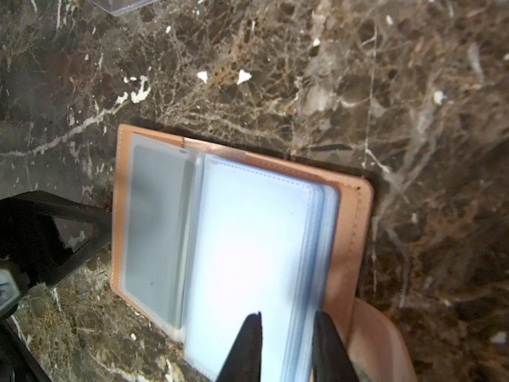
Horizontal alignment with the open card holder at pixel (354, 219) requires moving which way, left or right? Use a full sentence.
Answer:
Aligning the TCP with the open card holder at pixel (354, 219) requires a shift to the right.
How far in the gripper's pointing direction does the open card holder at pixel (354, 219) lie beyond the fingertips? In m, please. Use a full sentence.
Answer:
The open card holder at pixel (354, 219) lies ahead of the gripper tips, along the gripper axis, by 0.020 m.
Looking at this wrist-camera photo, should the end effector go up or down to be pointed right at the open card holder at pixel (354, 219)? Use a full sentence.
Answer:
For pointing at the open card holder at pixel (354, 219), the required shift in the wrist image is up.
